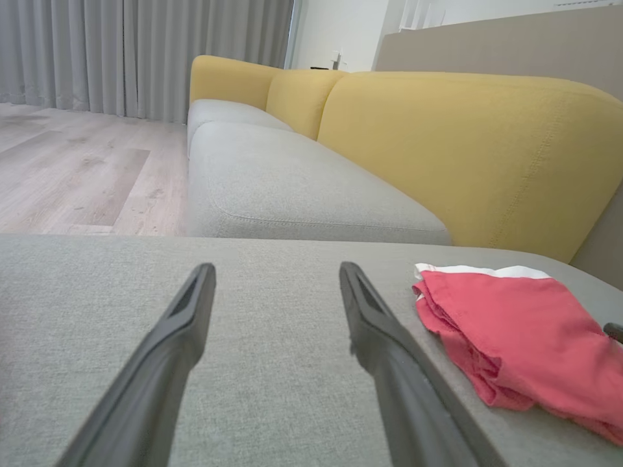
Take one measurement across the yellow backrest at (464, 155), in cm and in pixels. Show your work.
Real span ≈ 109.2 cm
Opposite edges: (318, 133), (620, 179)
Span in the image = √((620 − 318)² + (179 − 133)²) = 305 px
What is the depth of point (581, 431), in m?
0.206
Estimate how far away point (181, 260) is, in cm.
31.9
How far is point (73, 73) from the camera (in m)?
2.854
